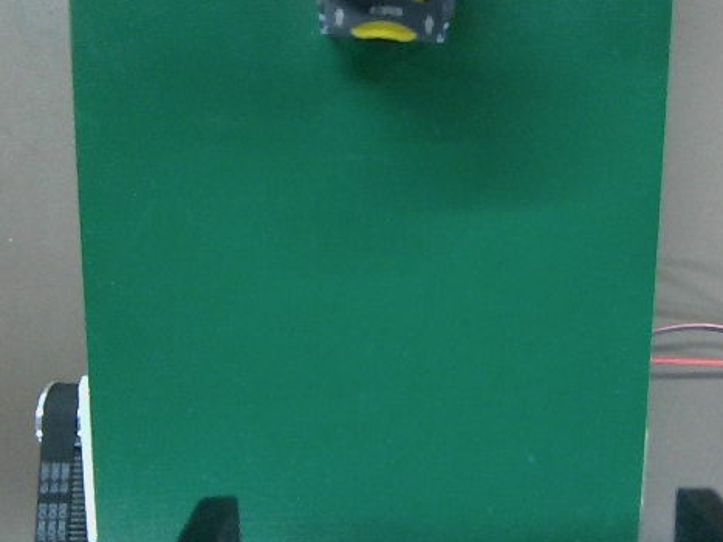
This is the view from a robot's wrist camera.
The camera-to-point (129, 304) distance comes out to 18.8 centimeters.
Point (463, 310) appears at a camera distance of 18.8 centimeters.
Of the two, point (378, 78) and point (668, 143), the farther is point (668, 143).
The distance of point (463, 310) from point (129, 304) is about 8.6 centimeters.
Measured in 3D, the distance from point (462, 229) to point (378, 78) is 4.4 centimeters.
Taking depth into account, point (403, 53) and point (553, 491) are 12.3 centimeters apart.
